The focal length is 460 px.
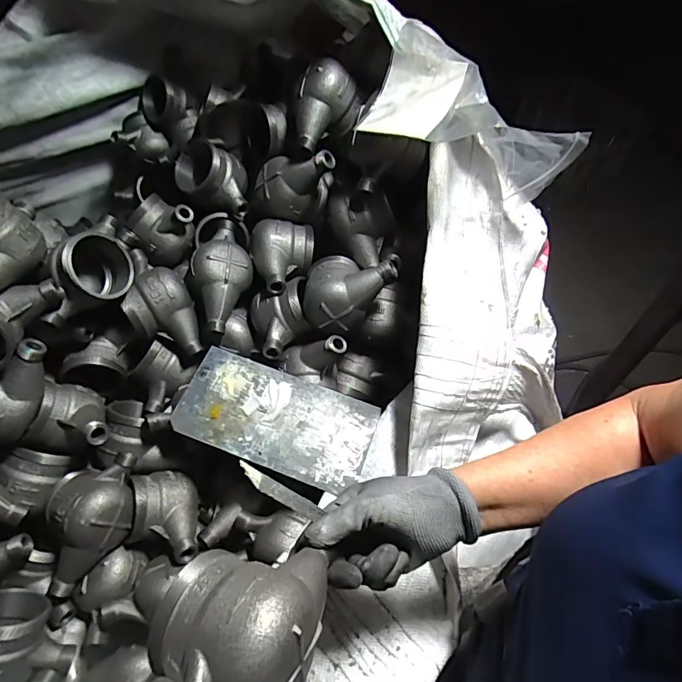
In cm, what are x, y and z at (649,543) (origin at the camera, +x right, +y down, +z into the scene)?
(15.5, 10.2, 23.1)

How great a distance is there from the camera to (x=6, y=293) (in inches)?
18.85

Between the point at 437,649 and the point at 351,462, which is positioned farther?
the point at 351,462

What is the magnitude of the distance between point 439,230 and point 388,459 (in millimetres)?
278

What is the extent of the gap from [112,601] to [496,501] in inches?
17.87

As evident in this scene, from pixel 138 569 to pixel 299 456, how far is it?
23.6cm

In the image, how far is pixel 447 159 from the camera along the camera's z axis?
0.53m

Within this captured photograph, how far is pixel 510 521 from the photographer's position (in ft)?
1.22

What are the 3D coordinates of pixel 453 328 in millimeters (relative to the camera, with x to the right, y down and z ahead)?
(124, -14, 509)

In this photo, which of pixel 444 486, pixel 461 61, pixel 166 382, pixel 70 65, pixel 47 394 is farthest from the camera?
pixel 70 65

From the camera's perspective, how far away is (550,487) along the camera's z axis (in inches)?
14.45

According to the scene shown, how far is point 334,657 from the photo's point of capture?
0.42 m

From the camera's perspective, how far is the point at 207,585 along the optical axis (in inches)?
11.15

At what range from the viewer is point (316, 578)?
1.047 feet

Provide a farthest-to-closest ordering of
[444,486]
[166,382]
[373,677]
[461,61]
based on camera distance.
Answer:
[166,382], [461,61], [373,677], [444,486]

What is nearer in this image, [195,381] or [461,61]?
[461,61]

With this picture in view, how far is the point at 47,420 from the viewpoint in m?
0.54

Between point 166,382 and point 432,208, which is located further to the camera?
point 166,382

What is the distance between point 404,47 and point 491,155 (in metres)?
0.15

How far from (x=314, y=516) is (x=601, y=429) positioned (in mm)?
244

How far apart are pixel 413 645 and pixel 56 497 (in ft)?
1.40

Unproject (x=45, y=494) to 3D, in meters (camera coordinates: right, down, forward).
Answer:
(-0.346, 0.180, 0.540)

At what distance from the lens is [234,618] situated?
260mm
